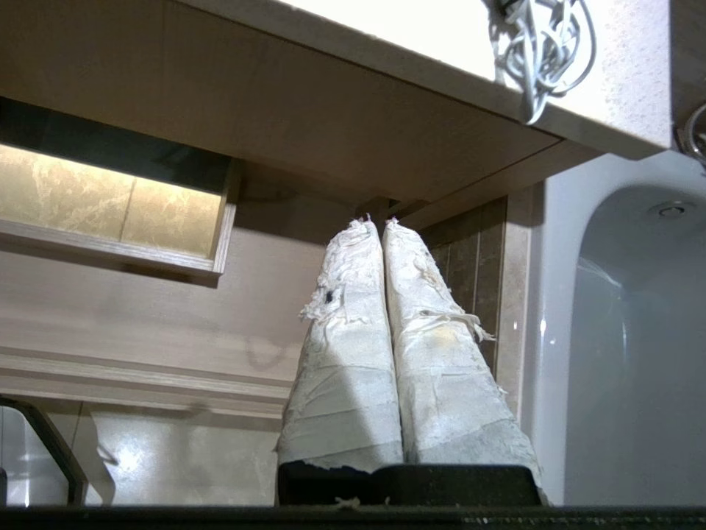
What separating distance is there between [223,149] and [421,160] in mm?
282

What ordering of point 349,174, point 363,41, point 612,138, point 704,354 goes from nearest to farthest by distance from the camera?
point 363,41 → point 612,138 → point 349,174 → point 704,354

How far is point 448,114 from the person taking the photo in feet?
1.580

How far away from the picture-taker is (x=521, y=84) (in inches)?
16.23

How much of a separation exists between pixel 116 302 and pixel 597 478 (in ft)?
3.557

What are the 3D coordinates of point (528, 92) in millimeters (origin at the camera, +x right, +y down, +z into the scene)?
(147, -145, 403)

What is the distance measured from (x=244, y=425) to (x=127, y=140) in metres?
0.644

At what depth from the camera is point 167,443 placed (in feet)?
3.277

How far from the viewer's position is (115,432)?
0.964 m

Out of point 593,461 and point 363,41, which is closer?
point 363,41

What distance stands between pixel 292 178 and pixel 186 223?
20.8 centimetres

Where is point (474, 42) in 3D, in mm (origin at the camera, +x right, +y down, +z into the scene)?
(103, -190, 407)

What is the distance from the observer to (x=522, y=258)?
2.339 ft

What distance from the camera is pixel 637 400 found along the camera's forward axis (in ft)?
3.699

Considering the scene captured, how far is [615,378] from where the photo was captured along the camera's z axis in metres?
1.152

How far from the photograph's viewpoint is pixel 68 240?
0.651m

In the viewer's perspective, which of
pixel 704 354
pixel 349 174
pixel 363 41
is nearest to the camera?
pixel 363 41

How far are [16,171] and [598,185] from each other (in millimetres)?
945

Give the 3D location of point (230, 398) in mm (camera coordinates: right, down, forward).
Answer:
(-184, 198, 701)

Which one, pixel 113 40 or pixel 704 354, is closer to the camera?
pixel 113 40

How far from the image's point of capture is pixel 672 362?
108.5 centimetres

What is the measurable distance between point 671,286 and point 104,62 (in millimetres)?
1187
